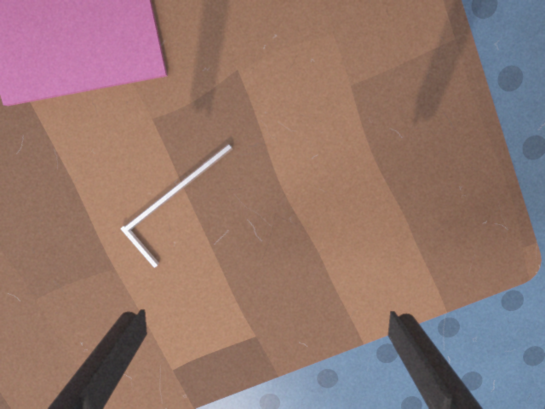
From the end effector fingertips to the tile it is 139 mm.
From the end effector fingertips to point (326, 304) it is 60 mm.
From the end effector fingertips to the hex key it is 75 mm.
